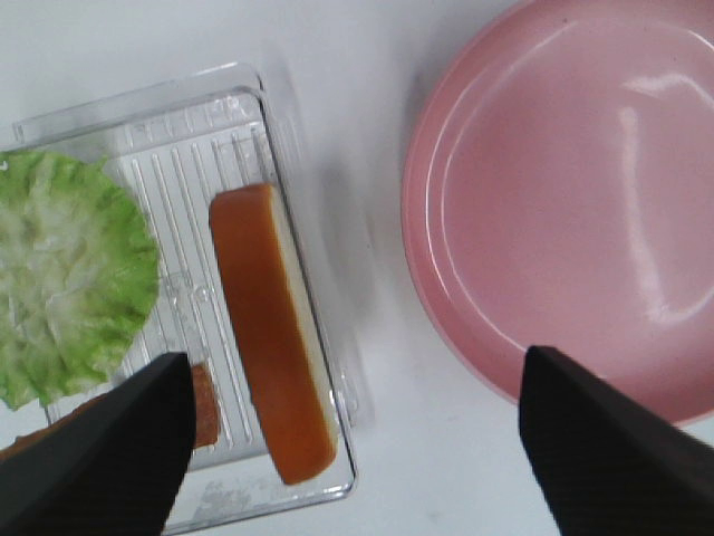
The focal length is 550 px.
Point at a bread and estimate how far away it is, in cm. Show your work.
Location: (273, 336)
Edges: (238, 188), (313, 478)
Span in pixels = sqrt((313 - 238)^2 + (478 - 188)^2) = 300 px
Physical span ≈ 9.5 cm
Distance = focal length * physical span / span in pixels = 550 * 9.5 / 300 = 17.4 cm
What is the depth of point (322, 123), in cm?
29.0
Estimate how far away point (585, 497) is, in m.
0.094
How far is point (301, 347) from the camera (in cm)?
16.2
